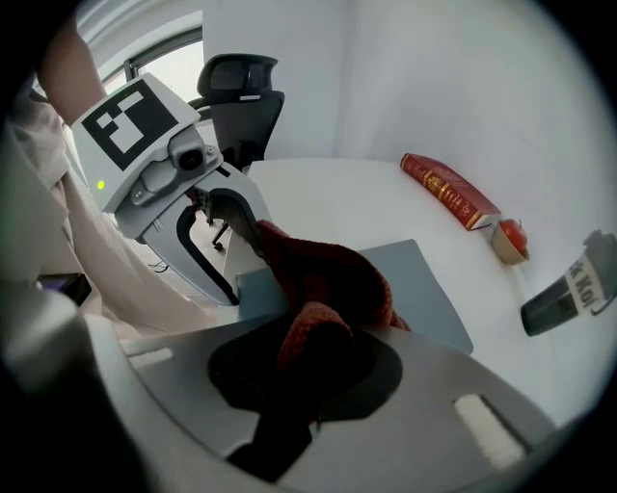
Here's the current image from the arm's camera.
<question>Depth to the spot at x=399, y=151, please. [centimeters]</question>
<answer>53.8 centimeters or so.</answer>
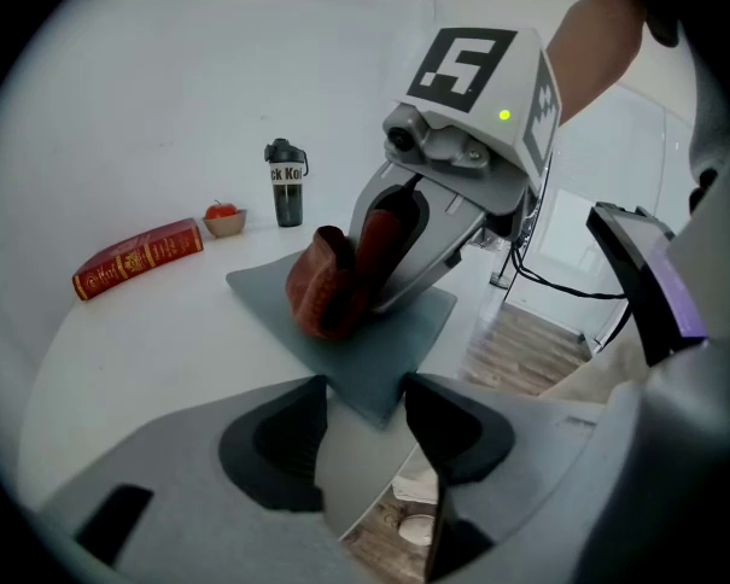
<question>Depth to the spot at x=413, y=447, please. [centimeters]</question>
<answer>8.4 centimeters or so.</answer>
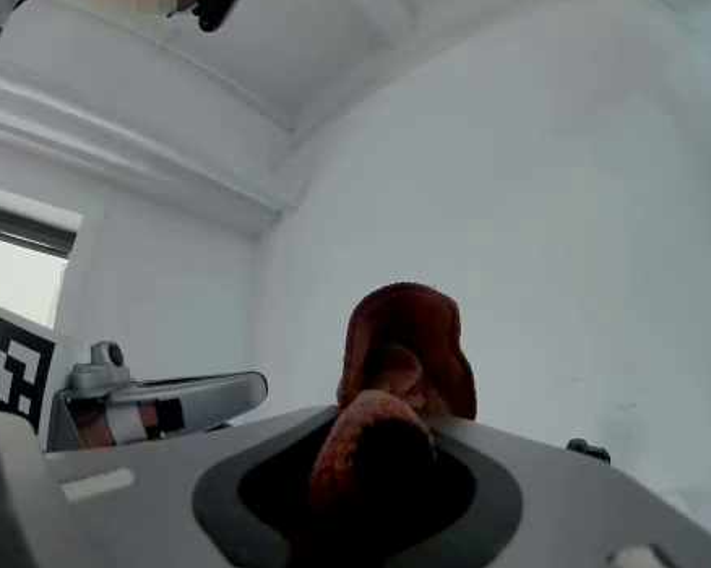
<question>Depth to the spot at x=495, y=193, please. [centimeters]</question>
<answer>63.1 centimeters or so.</answer>
